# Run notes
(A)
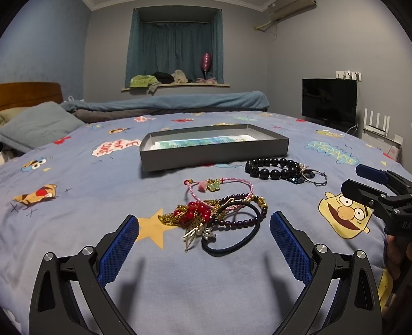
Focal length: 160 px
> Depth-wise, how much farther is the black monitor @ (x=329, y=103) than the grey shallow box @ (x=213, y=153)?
88.0 cm
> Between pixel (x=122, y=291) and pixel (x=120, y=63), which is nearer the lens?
pixel (x=122, y=291)
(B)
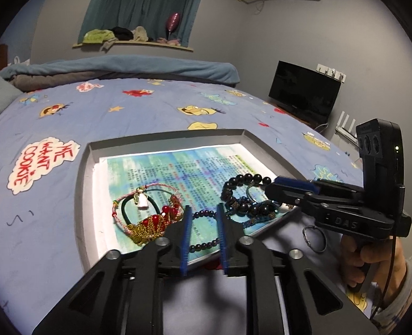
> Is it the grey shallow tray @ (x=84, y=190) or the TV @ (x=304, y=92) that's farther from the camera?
the TV
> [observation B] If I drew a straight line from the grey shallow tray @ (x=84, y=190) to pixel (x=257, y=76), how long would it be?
225.1 cm
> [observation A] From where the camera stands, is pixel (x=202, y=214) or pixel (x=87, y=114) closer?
pixel (x=202, y=214)
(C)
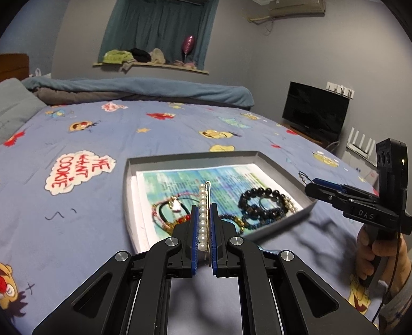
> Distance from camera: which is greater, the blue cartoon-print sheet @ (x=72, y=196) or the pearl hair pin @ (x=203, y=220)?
the blue cartoon-print sheet
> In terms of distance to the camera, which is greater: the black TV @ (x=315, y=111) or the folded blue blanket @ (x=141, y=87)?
the black TV
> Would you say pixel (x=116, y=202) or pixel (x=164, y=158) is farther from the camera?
pixel (x=164, y=158)
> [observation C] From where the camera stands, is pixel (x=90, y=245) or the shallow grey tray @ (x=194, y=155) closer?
pixel (x=90, y=245)
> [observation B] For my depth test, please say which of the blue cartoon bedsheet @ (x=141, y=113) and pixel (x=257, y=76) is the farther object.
pixel (x=257, y=76)
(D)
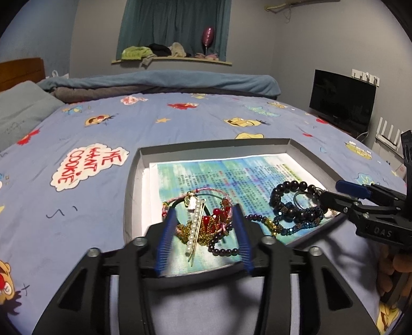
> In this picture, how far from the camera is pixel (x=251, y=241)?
7.8 cm
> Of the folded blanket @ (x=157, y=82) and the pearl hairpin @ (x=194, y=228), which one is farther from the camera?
the folded blanket
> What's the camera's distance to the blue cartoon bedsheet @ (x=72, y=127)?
40.3 cm
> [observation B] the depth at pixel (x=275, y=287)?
4.5 cm
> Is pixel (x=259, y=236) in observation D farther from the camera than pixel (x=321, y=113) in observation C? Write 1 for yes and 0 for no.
0
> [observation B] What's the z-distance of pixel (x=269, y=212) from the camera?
18.4 cm
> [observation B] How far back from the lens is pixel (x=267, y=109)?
74.3 cm
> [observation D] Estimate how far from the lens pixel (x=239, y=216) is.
10.1 cm
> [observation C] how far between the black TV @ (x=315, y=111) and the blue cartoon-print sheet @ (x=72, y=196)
175.0 cm
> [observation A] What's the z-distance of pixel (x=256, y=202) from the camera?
17.3 cm
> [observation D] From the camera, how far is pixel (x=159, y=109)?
57.9 cm
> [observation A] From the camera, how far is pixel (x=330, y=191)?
18.9 cm
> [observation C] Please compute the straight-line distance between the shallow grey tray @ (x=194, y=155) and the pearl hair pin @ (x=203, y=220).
22.0 cm
